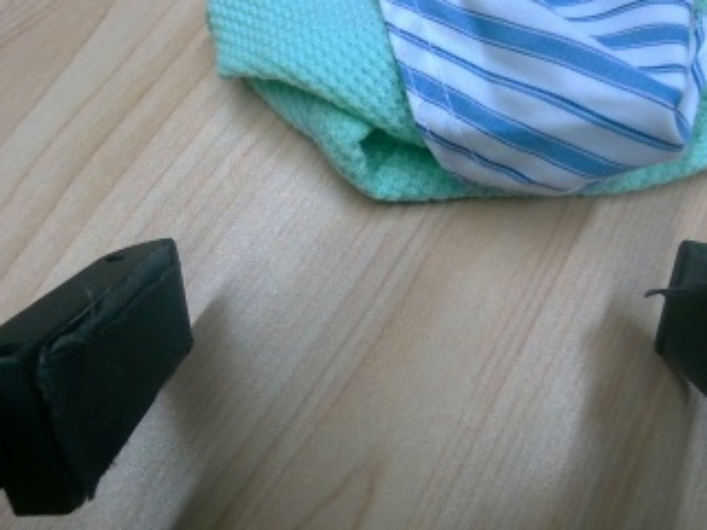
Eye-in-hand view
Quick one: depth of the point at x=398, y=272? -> 10.1 centimetres or so.
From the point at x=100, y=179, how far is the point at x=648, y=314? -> Best guess: 12.4 centimetres.
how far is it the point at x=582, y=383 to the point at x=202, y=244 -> Close to 8.3 centimetres.
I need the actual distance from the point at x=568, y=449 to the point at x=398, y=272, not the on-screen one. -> Straight line: 4.7 centimetres.
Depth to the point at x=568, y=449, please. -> Around 8.5 centimetres.
